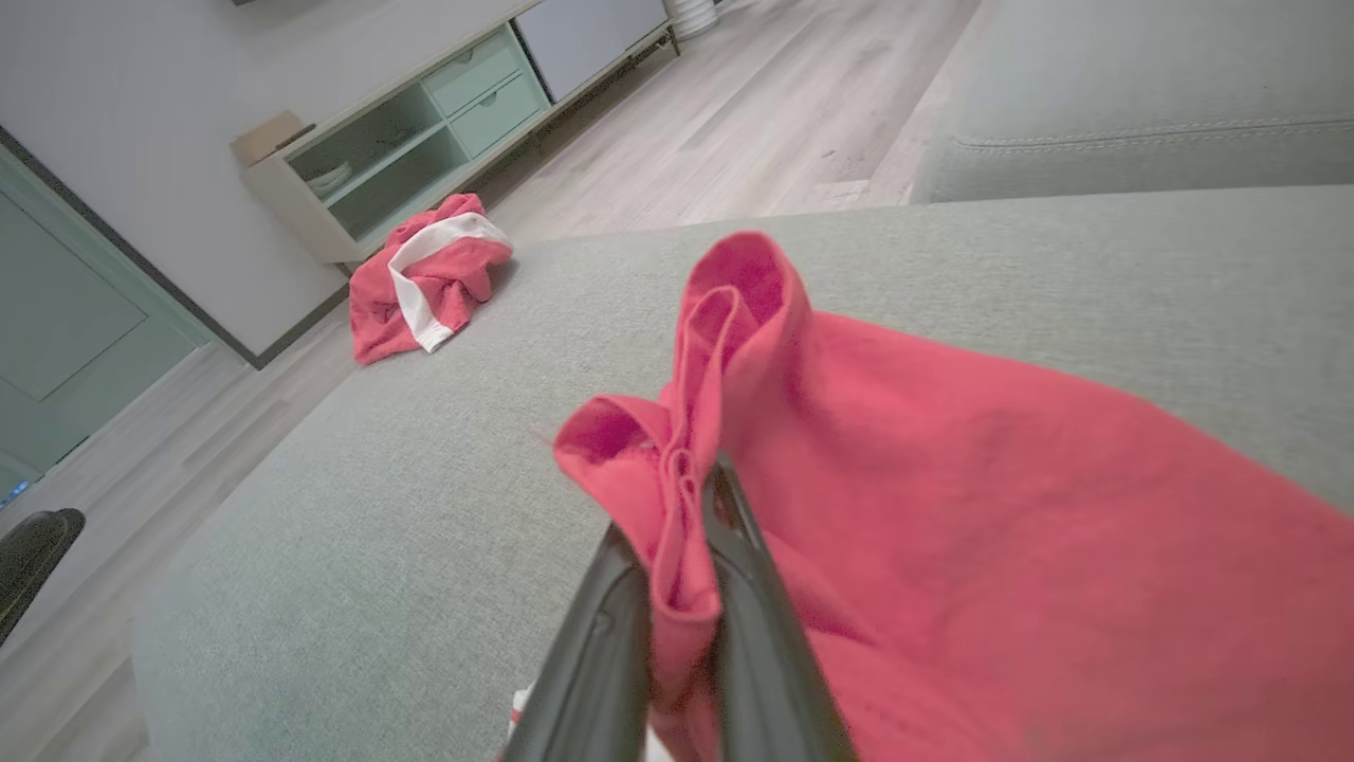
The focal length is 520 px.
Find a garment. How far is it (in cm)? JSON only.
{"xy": [420, 287], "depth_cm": 41.7}
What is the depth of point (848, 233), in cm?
30.0
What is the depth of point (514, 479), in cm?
25.6
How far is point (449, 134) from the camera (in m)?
1.853
